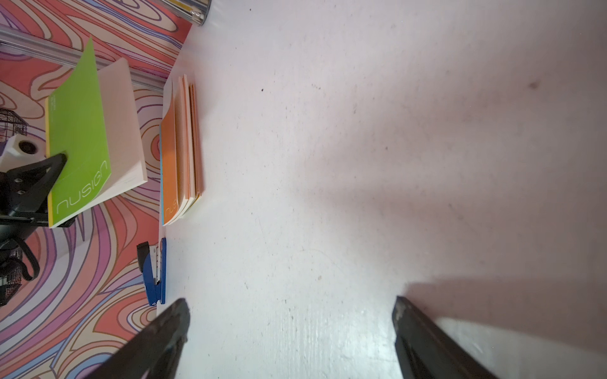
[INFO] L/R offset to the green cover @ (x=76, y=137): Left 0.305 m.
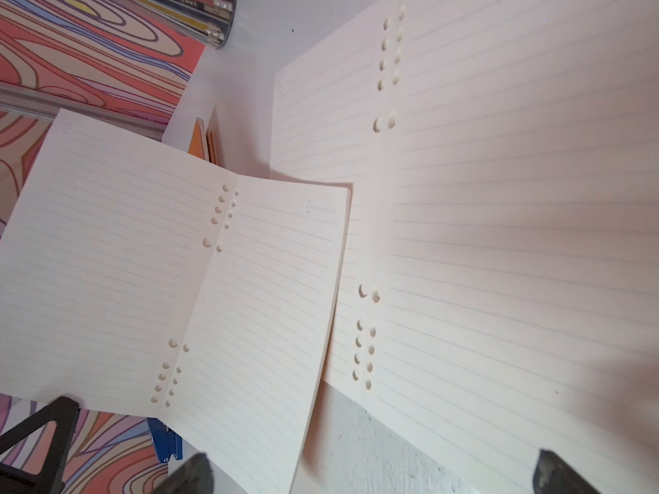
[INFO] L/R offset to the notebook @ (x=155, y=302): Left 0.199 m.
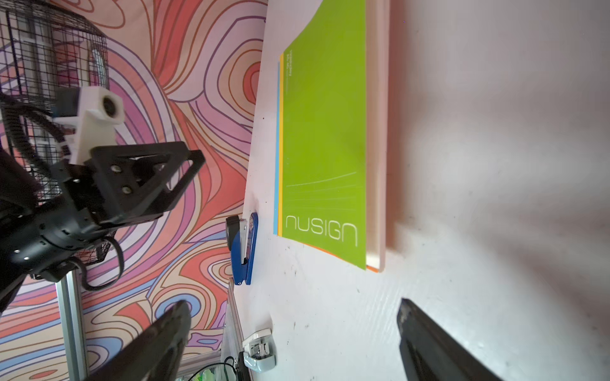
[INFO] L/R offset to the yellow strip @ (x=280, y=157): Left 0.023 m.
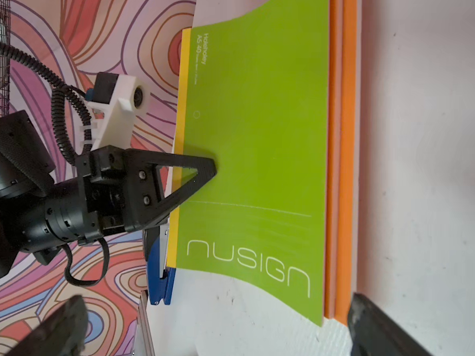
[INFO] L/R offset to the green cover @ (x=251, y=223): Right 0.023 m.
